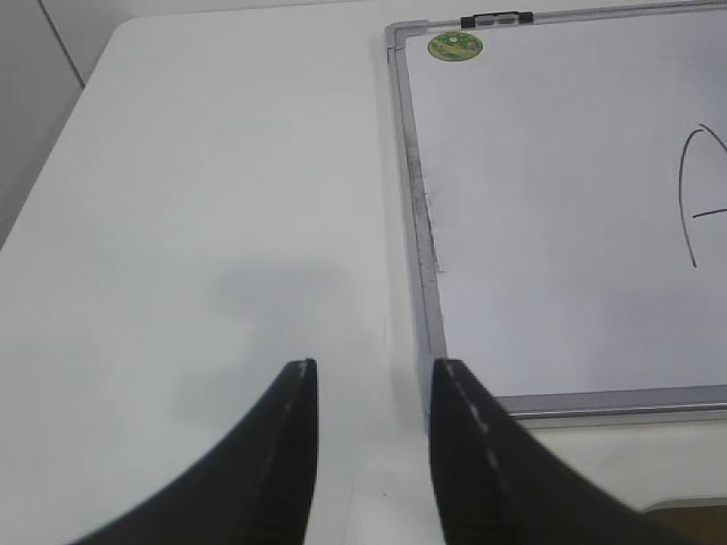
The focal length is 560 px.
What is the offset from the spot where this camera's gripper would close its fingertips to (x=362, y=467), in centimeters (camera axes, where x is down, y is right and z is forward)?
(8.7, -0.3, 20.3)

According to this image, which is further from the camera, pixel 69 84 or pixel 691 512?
pixel 69 84

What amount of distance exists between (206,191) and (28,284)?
151mm

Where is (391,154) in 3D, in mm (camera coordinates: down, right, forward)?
(-88, 25, 494)

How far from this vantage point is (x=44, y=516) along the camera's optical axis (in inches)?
12.50

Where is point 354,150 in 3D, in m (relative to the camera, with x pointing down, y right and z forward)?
(-0.093, -0.008, 0.501)

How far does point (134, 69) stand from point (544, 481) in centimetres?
64.7

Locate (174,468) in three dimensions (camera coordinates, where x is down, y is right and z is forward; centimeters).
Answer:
(12.6, -11.1, 33.0)

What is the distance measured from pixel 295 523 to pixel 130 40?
0.685 metres

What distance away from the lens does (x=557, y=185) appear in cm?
44.3

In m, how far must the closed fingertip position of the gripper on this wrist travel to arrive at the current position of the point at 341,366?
0.248

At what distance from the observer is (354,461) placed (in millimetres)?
325

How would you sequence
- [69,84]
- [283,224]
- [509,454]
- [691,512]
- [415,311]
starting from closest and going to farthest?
[509,454] → [691,512] → [415,311] → [283,224] → [69,84]

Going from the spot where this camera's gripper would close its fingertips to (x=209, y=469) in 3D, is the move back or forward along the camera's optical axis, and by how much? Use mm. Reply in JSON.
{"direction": "back", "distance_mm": 43}

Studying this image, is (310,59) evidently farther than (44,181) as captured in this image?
Yes

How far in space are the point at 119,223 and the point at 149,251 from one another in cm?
4.6

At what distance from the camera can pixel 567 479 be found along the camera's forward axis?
0.247 feet

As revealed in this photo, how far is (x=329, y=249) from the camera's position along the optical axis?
1.407 feet

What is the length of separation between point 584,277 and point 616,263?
2.6 centimetres

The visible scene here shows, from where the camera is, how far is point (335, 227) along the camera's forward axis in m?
0.443

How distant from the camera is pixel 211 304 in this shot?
1.324 feet

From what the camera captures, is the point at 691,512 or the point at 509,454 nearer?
the point at 509,454

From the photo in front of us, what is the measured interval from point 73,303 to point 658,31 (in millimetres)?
595

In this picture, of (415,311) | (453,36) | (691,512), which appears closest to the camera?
(691,512)

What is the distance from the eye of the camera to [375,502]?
31.0 centimetres

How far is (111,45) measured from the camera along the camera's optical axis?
0.650 meters

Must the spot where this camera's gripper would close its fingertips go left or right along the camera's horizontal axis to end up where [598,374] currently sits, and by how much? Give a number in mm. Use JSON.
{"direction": "right", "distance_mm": 140}
